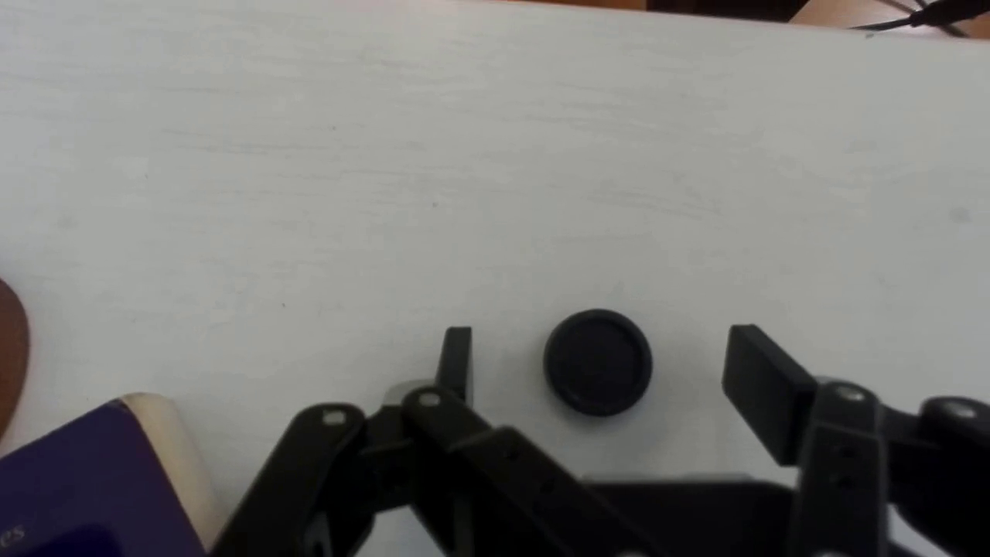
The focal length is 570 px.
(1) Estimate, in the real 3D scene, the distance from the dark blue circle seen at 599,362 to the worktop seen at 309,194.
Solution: 4.0 inches or so.
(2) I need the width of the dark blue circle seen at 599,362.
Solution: I'd put it at 1.2 inches.
